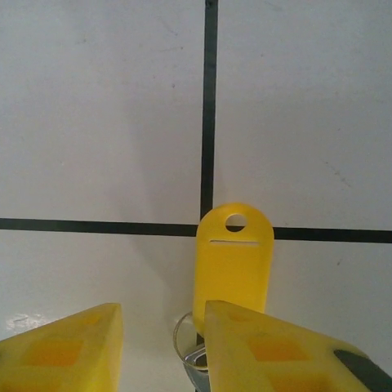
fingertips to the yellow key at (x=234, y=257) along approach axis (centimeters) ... 1
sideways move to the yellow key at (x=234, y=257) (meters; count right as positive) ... 0.02
